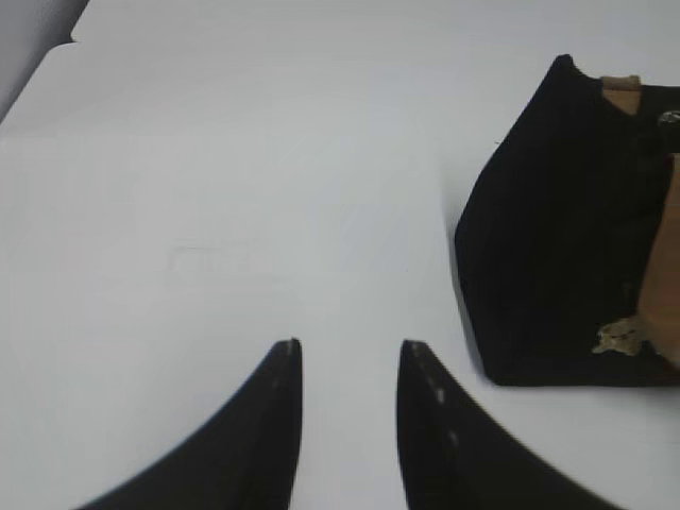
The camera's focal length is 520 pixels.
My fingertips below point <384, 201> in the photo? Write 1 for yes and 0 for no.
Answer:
1
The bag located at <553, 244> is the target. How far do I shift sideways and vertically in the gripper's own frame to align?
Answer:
0.130 m right, 0.050 m down
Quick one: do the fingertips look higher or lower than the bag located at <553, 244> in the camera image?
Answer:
lower
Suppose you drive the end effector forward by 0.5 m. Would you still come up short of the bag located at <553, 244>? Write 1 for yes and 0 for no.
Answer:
0
